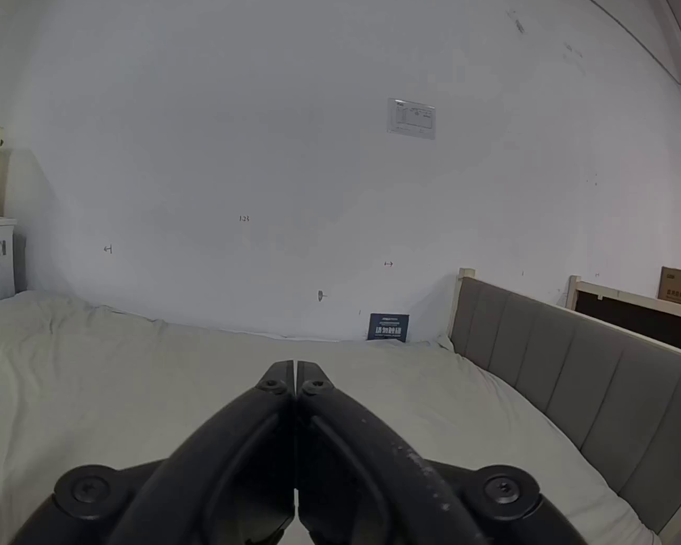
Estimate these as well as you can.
So how far away from us is the spot at pixel (147,335) in this picture? Roughly is fine.

91 cm

Depth reading at the spot at pixel (320,0)? Roughly is fine.

101 cm

The spot at pixel (97,139) is how far from the camera? Roughly is fine.

97 cm

Give me the range from the camera to the spot at pixel (309,295). Roughly is fine.

123 cm

